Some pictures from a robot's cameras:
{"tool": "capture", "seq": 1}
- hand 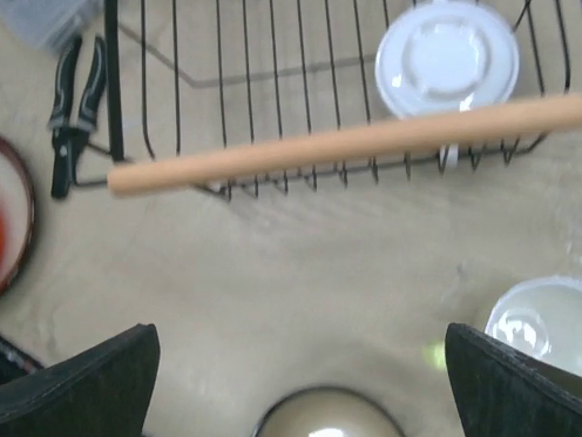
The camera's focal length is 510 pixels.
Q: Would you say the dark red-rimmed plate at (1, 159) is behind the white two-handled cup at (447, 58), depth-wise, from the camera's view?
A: yes
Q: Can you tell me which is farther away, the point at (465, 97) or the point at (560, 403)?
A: Probably the point at (465, 97).
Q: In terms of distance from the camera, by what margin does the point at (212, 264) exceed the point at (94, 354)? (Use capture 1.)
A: It's 36.3 cm deeper.
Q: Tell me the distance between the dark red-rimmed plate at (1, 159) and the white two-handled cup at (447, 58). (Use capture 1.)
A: 45.2 cm
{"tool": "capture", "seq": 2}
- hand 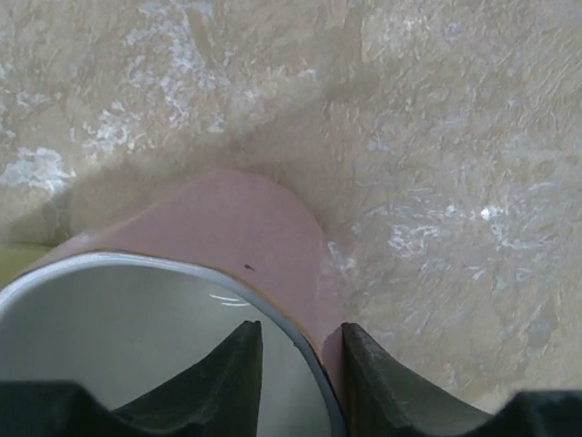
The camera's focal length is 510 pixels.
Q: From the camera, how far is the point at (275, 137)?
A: I'd say 19.9 cm.
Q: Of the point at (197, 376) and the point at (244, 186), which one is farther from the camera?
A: Probably the point at (244, 186).
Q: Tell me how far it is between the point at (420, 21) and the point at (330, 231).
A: About 8.7 cm, straight-line.
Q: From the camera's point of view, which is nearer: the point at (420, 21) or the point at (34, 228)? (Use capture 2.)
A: That's the point at (420, 21).
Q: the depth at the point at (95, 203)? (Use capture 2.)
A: The point at (95, 203) sits about 21.2 cm away.
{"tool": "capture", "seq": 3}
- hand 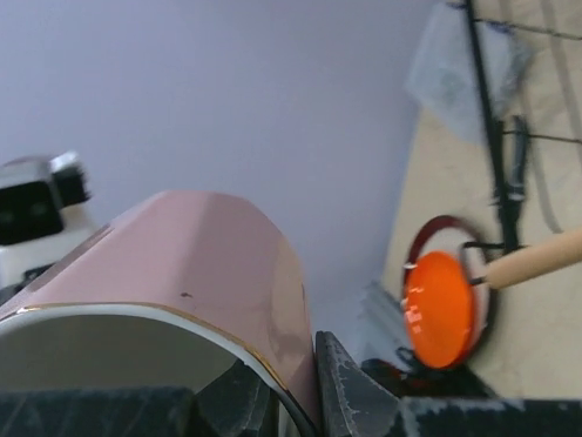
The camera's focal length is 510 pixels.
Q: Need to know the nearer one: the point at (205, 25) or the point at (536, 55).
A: It looks like the point at (536, 55) is nearer.
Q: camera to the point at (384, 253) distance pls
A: The point at (384, 253) sits about 90.6 cm away.
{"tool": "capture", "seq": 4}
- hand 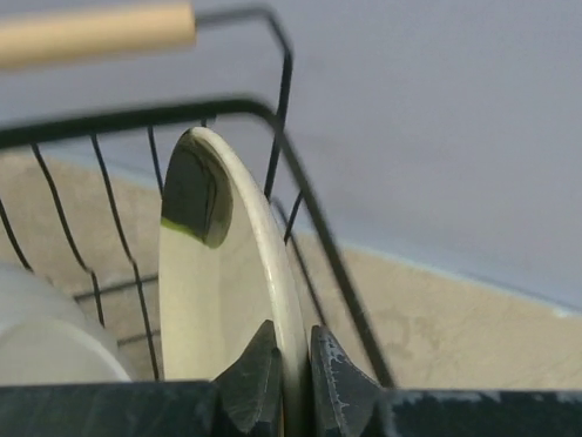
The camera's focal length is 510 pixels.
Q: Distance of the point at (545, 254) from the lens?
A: 35.3 cm or so.
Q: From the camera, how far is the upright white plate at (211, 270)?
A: 19.2 cm or so.
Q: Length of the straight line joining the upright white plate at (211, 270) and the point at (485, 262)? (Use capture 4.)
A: 25.5 cm or so.
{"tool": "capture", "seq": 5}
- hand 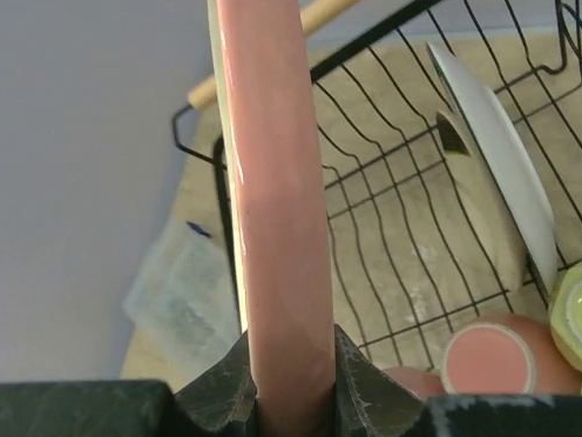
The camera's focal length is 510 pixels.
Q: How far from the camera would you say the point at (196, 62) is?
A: The depth is 72.7 cm.
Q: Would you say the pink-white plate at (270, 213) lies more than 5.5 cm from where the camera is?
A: yes
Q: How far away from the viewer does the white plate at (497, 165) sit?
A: Roughly 27.6 cm from the viewpoint.
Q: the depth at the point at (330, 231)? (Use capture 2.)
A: I'd estimate 20.9 cm.
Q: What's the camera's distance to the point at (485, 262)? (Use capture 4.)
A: 37.7 cm.
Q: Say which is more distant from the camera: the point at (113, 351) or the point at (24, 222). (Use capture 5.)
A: I'd go with the point at (113, 351).
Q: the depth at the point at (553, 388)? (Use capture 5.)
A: The point at (553, 388) sits about 29.1 cm away.
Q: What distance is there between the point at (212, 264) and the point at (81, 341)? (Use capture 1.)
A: ~15.0 cm
